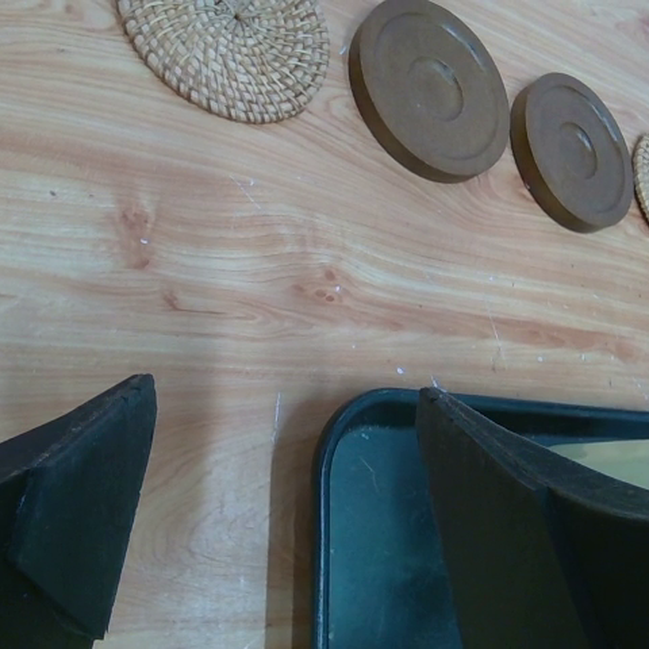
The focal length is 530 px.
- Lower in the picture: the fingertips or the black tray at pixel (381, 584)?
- the black tray at pixel (381, 584)
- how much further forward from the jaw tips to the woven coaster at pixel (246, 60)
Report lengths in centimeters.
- 17.3 centimeters
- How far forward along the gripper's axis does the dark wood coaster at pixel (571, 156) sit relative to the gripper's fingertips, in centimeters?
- 23.1 centimeters
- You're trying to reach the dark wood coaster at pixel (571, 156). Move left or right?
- right
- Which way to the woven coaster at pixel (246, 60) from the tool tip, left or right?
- left
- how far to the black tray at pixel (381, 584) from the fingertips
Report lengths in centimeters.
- 13.3 centimeters
